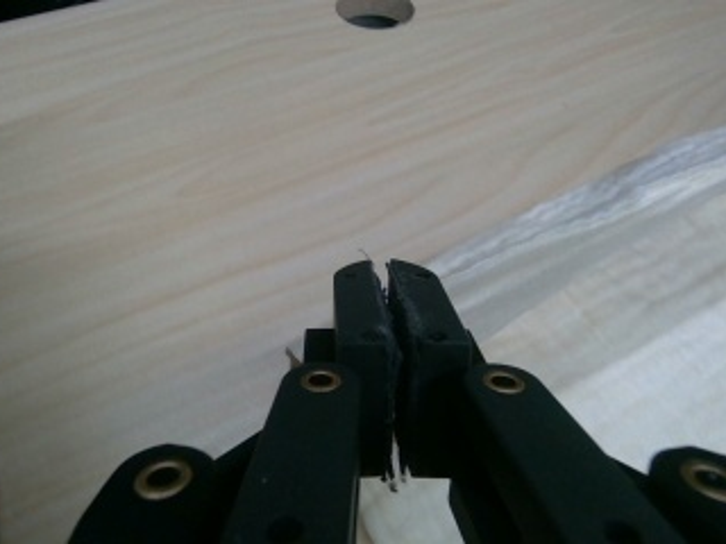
Which is farther from the spot the photo was taken from, the cloth @ 652,295 or the surface at 191,32?
the surface at 191,32
Which is farther from the spot the photo was taken from, the surface at 96,153 or the surface at 373,404?
the surface at 96,153
Which is farther from the spot the photo was taken from, the surface at 418,425 or the surface at 189,109?
the surface at 189,109
What is the depth value of the surface at 296,162?
229 mm
Find the distance between the surface at 457,218 and the camera.
217 mm
How far are the cloth @ 652,295 and the surface at 457,218 from each other?
82 mm
Checking: how far is the surface at 191,32 from the surface at 296,162?
125 mm
